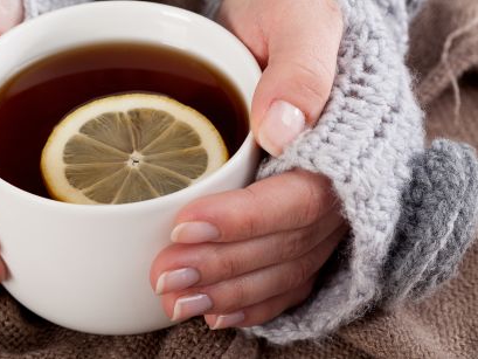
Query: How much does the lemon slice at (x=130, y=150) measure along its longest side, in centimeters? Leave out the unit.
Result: 5.5
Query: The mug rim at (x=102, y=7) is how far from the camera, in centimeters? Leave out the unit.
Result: 42.2
